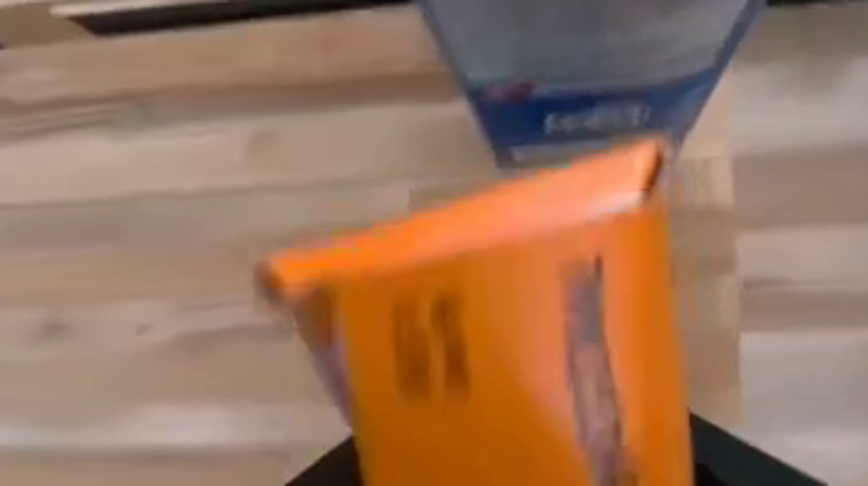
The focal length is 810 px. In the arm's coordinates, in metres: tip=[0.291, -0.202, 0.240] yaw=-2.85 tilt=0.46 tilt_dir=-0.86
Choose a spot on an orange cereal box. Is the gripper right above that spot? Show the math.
Orange cereal box: pixel (531, 474)
Where the gripper would land: (543, 434)
Error right in the image ~ 0.004 m
Error up in the image ~ 0.002 m
Image right, in the arm's axes = (cos(yaw), sin(yaw)) = (cos(-2.85), sin(-2.85)) = (-0.958, -0.287)
Image up, in the arm's axes = (-sin(yaw), cos(yaw)) = (0.287, -0.958)
Move = error right * image right + error up * image up = 0.004 * (-0.958, -0.287) + 0.002 * (0.287, -0.958) = (-0.003, -0.003) m
Goal = tip + move = (0.291, -0.202) + (-0.003, -0.003) = (0.288, -0.205) m
Length of the move = sqrt((-0.003)**2 + (-0.003)**2) = 0.004 m
Lined up (within 0.02 m)? 0.004 < 0.02, so yes
